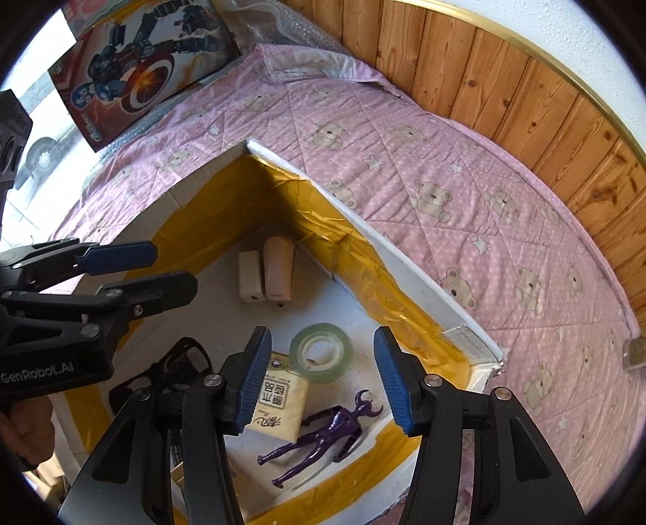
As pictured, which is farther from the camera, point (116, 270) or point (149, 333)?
point (149, 333)

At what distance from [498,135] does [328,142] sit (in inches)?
12.11

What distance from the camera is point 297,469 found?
0.518 feet

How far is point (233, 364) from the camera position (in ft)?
0.287

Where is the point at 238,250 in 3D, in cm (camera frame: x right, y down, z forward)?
(-8.6, -1.9, 25.3)

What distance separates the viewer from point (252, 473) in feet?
0.555

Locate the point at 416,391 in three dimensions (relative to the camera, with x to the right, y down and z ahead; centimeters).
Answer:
(3.2, 4.1, 7.0)

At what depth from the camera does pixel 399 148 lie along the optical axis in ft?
1.065

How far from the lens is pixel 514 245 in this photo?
258 millimetres

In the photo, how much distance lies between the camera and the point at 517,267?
246mm

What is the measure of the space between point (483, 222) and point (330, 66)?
0.426 meters

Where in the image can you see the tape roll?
(321, 357)

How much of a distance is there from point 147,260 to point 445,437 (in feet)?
0.616

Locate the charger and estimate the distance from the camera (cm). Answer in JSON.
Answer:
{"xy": [249, 275], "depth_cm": 22.0}

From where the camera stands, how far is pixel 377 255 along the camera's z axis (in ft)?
0.458

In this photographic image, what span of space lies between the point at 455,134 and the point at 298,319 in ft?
1.321

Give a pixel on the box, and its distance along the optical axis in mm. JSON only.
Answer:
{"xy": [403, 258], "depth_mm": 123}

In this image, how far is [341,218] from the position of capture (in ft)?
0.468

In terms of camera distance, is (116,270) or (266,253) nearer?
(116,270)

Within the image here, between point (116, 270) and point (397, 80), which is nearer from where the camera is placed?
point (116, 270)
